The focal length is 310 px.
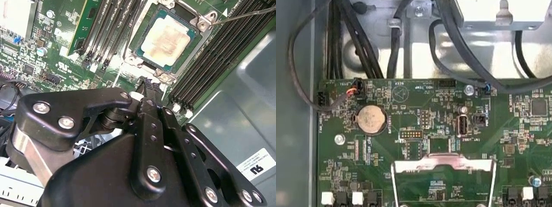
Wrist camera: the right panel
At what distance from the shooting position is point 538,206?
0.659 feet

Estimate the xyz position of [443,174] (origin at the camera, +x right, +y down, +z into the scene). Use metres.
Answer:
(0.021, 0.051, 0.218)

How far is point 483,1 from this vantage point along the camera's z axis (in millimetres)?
149

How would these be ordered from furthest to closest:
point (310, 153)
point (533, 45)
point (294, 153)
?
point (533, 45), point (310, 153), point (294, 153)

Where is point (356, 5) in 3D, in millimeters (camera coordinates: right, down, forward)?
(-44, -76, 252)

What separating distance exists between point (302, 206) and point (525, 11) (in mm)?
179

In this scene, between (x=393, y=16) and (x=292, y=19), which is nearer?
(x=292, y=19)

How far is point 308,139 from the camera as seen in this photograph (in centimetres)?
21.9

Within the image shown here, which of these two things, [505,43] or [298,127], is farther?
[505,43]

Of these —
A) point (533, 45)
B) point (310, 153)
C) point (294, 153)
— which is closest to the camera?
point (294, 153)

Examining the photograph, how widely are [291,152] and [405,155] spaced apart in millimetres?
75

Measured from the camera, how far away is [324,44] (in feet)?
0.815

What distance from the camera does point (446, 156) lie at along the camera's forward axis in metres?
0.214

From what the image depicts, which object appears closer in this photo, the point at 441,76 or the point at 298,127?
the point at 298,127

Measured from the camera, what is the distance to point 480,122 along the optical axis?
0.218 meters

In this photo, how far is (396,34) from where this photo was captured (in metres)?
0.250

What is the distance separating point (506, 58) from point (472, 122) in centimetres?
6.1

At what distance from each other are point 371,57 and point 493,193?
137mm

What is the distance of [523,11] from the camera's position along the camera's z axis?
14.8 cm

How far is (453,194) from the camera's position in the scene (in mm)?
216

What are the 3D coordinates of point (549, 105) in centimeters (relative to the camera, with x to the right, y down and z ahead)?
(10.0, 0.1, 22.1)

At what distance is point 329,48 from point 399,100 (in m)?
0.072

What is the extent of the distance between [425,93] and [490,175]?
2.98 inches
